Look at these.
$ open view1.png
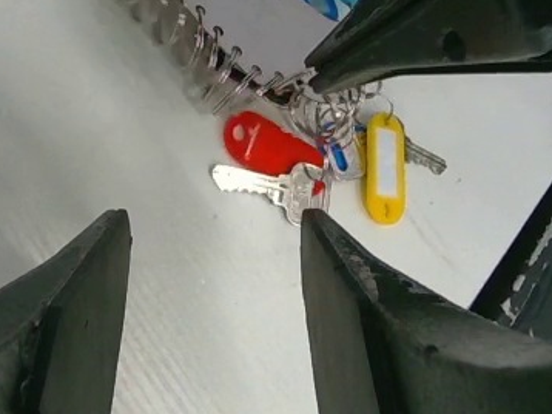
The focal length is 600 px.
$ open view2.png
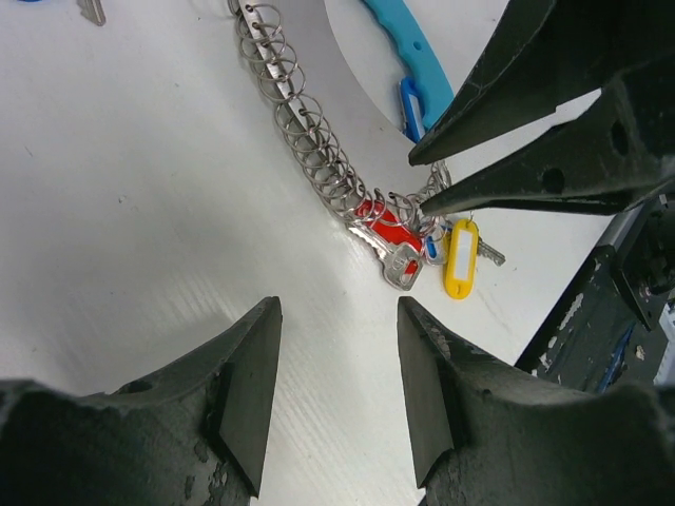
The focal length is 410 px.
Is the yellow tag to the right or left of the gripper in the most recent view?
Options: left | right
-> right
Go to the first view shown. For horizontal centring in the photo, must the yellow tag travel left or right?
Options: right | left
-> left
